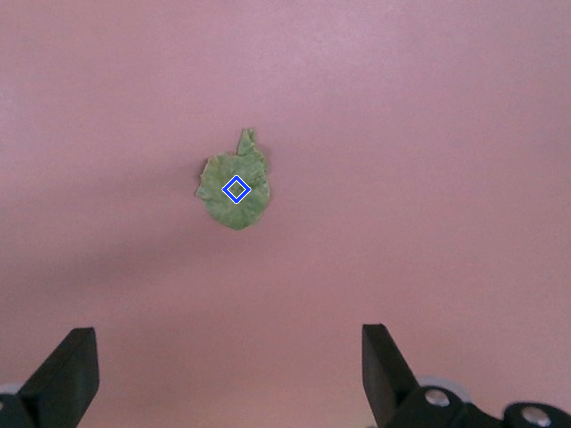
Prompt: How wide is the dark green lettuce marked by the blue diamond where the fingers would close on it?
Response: about 104mm

